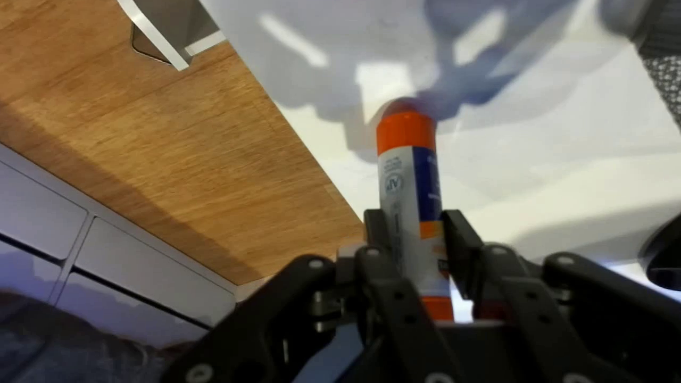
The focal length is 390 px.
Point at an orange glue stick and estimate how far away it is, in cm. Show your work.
Position in the image: (406, 181)
Opposite edges: (384, 215), (441, 209)
Span in the image = sqrt((441 - 384)**2 + (215 - 209)**2) = 57 px
True span ~ 2.4 cm
Depth = focal length * true span / span in the image = 390 * 2.4 / 57 = 16.4 cm
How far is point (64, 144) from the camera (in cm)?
117.3
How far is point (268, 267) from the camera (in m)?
1.813
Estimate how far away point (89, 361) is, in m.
1.132
